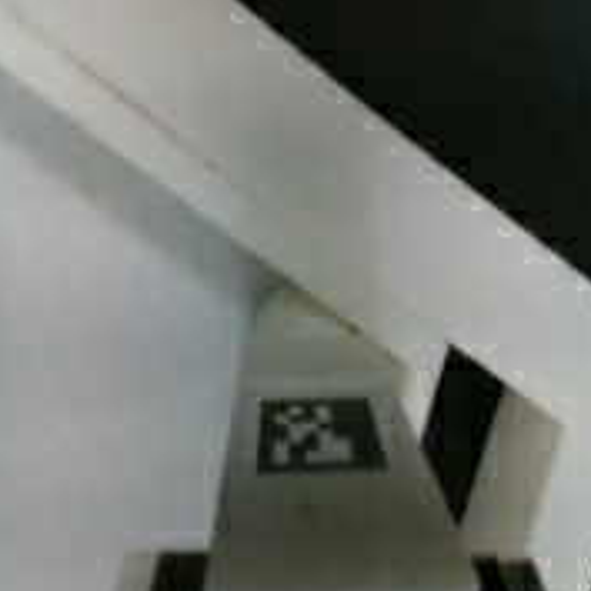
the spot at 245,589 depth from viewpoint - 61 mm
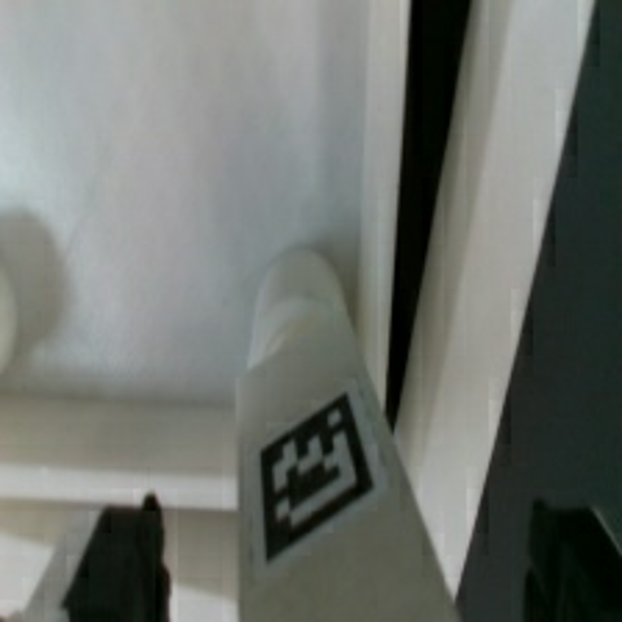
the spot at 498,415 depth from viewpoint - 132 mm
